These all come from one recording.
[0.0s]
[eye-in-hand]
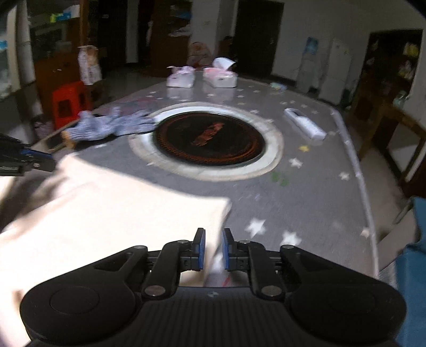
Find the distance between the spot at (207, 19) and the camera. 287.9 cm
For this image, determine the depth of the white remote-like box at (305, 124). 46.1 cm
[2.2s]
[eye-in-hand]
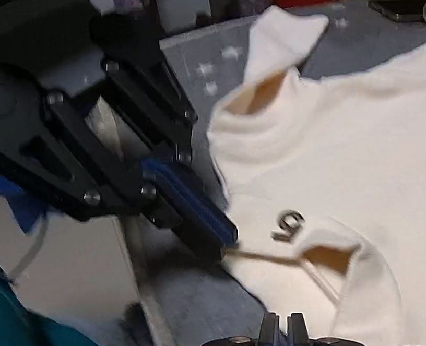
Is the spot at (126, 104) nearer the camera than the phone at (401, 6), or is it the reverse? The spot at (126, 104)
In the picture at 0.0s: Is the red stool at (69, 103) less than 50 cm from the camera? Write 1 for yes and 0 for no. 0
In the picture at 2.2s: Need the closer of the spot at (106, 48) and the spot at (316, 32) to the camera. The spot at (106, 48)
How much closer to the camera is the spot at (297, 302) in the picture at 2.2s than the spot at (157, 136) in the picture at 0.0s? 19.0 cm
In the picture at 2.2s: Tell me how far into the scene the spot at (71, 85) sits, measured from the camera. 17.9 cm
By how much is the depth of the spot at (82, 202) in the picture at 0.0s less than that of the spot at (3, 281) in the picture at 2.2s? 3.8 cm
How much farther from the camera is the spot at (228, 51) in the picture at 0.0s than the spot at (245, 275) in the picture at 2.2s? 331.0 cm
